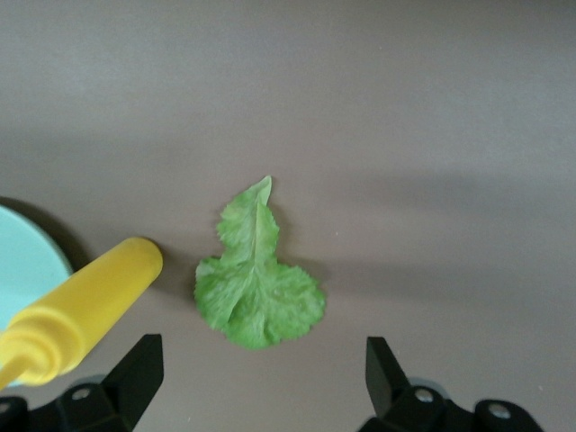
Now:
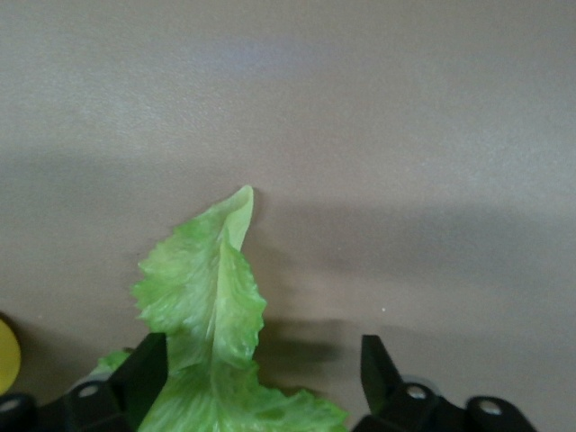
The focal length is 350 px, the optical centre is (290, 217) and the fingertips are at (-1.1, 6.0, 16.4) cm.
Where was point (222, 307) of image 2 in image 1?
[259, 232]
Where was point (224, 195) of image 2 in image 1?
[257, 180]
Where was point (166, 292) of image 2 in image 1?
[232, 227]
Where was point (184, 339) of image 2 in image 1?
[241, 249]
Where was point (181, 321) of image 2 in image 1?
[239, 241]
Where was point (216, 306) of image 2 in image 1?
[256, 232]
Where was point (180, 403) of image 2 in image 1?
[240, 279]
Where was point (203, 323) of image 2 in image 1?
[250, 241]
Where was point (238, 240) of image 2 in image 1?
[264, 201]
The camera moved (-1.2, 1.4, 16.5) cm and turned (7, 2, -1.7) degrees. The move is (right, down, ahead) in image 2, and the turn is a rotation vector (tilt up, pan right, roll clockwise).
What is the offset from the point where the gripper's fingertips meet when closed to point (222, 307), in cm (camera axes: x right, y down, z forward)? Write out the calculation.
Same point in image 1: (259, 232)
Lens distortion: small
Corrected for the turn = (259, 232) rotated by (-7, -2, 1.7) degrees = (245, 274)
Parallax in y = 274 - 307 = -33 px
Pixels from centre = 274 - 217 = 57 px
Depth = (focal length · move down - pixels from centre · move ahead) / parallax = (350 · 1.4 - 57 · 16.5) / (-33) = (490 - 940.5) / (-33) = -450.5 / (-33) = 13.7 cm
Right of the camera = (x - centre x) · depth / focal length = (222 - 290) · 13.7 / 350 = -2.7 cm
Down from the camera = (y - centre y) · depth / focal length = (307 - 217) · 13.7 / 350 = 3.5 cm
Offset = (right, down, depth) - fingertips = (-2.7, 3.5, 13.7) - (-1.1, 6.0, 16.4) = (-1.6, -2.5, -2.7) cm
If I closed now, would that point be between the fingertips? no
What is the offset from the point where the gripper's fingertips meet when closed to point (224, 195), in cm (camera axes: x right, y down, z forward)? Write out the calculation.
Same point in image 1: (257, 180)
Lens distortion: small
Corrected for the turn = (257, 180) rotated by (-7, -2, 1.7) degrees = (245, 222)
Parallax in y = 222 - 195 = 27 px
Pixels from centre = 222 - 217 = 5 px
Depth = (focal length · move down - pixels from centre · move ahead) / parallax = (350 · 1.4 - 5 · 16.5) / 27 = (490 - 82.5) / 27 = 407.5 / 27 = 15.1 cm
Right of the camera = (x - centre x) · depth / focal length = (224 - 290) · 15.1 / 350 = -2.8 cm
Down from the camera = (y - centre y) · depth / focal length = (195 - 217) · 15.1 / 350 = -0.9 cm
Offset = (right, down, depth) - fingertips = (-2.8, -0.9, 15.1) - (-1.1, 6.0, 16.4) = (-1.7, -6.9, -1.3) cm
If I closed now, would that point be between the fingertips? no
